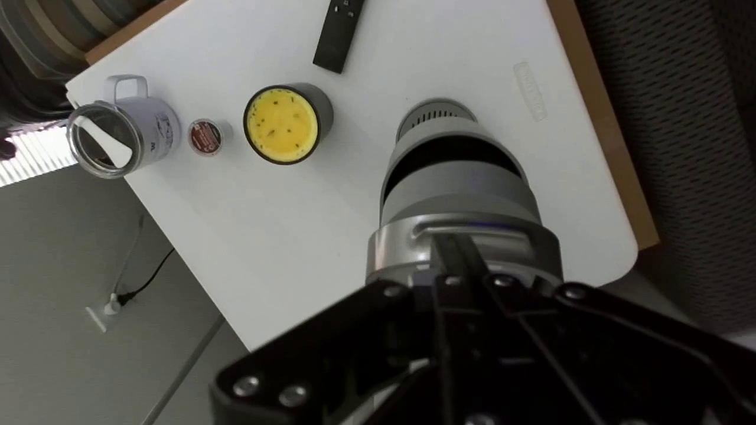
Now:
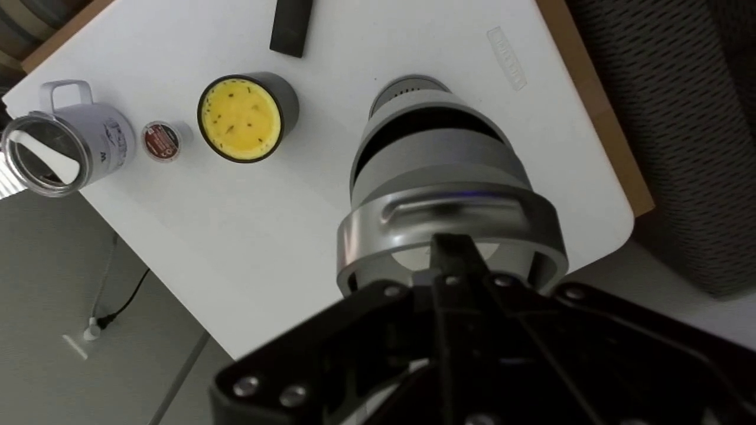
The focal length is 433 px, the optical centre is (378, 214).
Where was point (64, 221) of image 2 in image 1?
[96, 200]
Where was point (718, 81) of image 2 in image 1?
[729, 129]
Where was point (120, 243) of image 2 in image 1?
[145, 226]
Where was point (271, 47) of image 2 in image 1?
[314, 62]
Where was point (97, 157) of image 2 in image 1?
[148, 146]
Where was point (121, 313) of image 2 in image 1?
[141, 291]
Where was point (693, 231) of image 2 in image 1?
[695, 268]
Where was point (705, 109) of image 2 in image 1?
[715, 154]
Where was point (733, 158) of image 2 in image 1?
[738, 203]
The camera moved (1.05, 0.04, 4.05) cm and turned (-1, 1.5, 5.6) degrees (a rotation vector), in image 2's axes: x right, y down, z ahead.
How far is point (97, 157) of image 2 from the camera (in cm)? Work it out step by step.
Match in image 1: (148, 146)
Lens distortion: small
Without the rotation = (148, 146) rotated by (1, -1.5, -5.6) degrees = (127, 161)
Shift in x = 127 - 97 = 30 px
Pixels from centre = 127 - 378 = -251 px
Depth = (focal length × move right - pixels from centre × move ahead) / shift = (433 × 1.05 - (-251) × 4.05) / 30 = (454.65 - (-1016.55)) / 30 = 1471.2 / 30 = 49.0 cm
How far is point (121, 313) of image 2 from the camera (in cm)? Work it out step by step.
Match in image 1: (141, 291)
Lens distortion: small
Without the rotation = (141, 291) rotated by (1, -1.5, -5.6) degrees = (135, 308)
Shift in x = 135 - 121 = 14 px
Pixels from centre = 135 - 378 = -243 px
Depth = (focal length × move right - pixels from centre × move ahead) / shift = (433 × 1.05 - (-243) × 4.05) / 14 = (454.65 - (-984.15)) / 14 = 1438.8 / 14 = 102.8 cm
